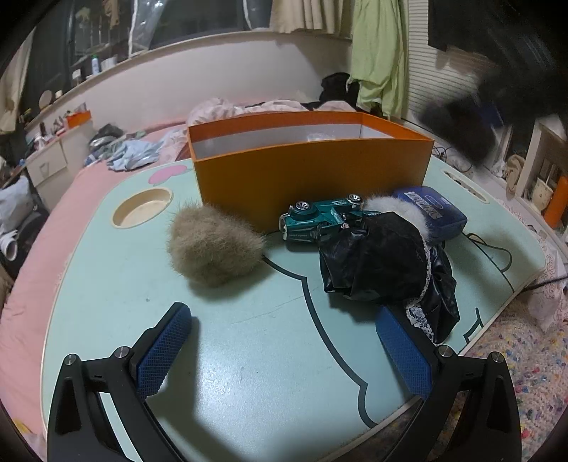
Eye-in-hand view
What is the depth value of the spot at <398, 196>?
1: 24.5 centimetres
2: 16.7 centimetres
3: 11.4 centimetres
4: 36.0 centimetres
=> 2
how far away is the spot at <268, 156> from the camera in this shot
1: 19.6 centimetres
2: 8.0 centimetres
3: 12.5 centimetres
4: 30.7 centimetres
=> 3
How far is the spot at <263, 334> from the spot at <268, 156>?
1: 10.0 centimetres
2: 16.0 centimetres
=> 1
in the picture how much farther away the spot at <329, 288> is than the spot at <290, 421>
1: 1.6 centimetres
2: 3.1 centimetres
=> 2
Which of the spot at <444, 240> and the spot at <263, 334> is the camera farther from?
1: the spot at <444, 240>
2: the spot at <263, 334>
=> 1
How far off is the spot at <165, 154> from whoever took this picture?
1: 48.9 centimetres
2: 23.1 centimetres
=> 1
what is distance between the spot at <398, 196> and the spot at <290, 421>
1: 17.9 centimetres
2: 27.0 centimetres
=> 1
